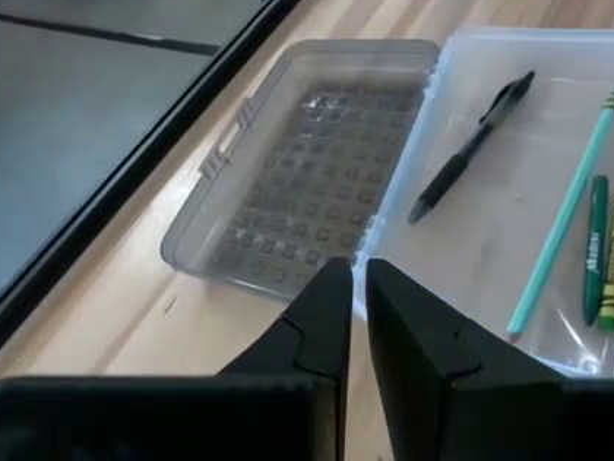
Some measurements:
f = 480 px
Q: how far are the fingertips from the black pen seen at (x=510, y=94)? Use a full sentence.
The black pen lies roughly 0.250 metres from the fingertips.
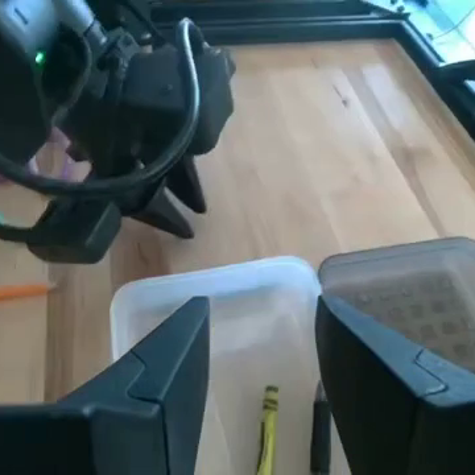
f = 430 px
Q: how far are the fingertips from the dotted grey lid? Use a full sentence.
The dotted grey lid lies roughly 0.259 metres from the fingertips.
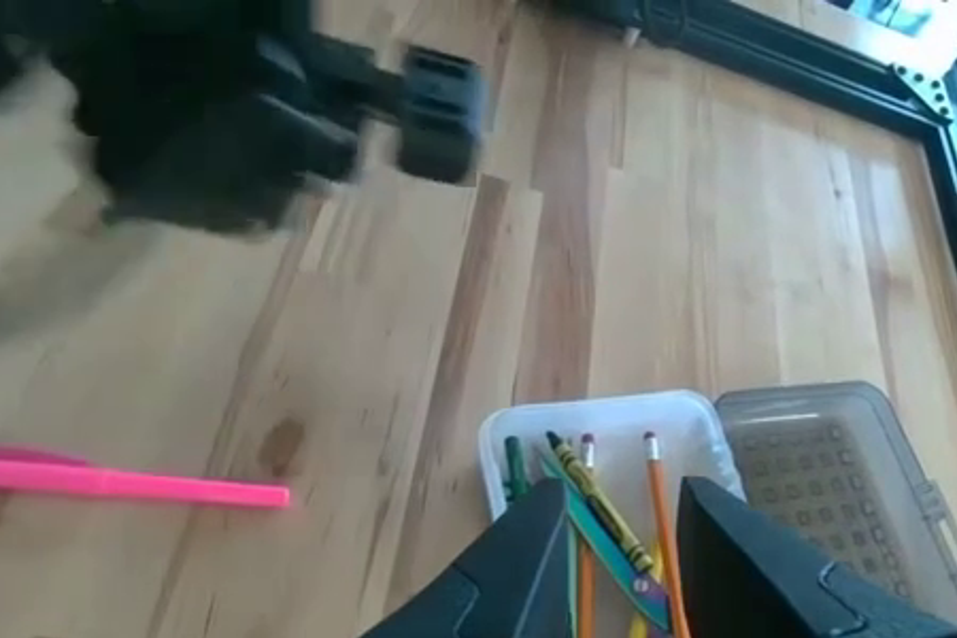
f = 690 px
Q: how far are the fingertips from the dotted grey lid? Use a full sentence.
The dotted grey lid lies roughly 0.357 metres from the fingertips.
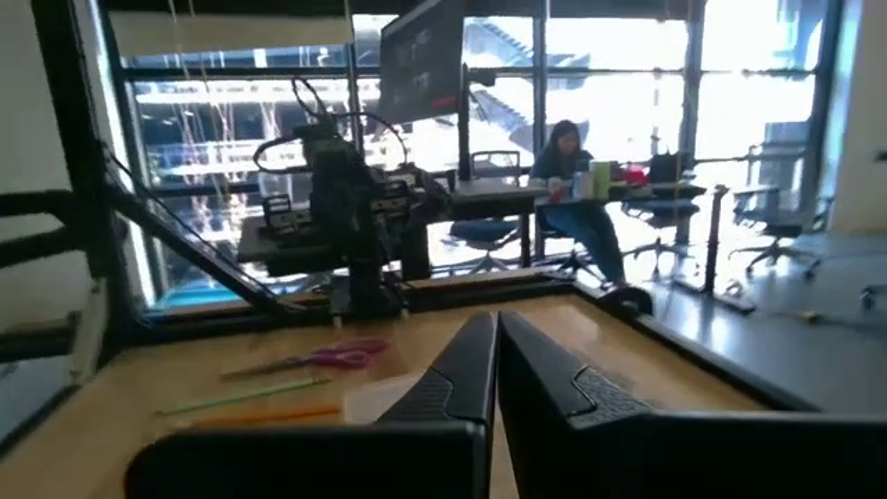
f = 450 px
Q: how far are the fingertips from the orange pencil? Use a full sentence.
The orange pencil lies roughly 0.429 metres from the fingertips.
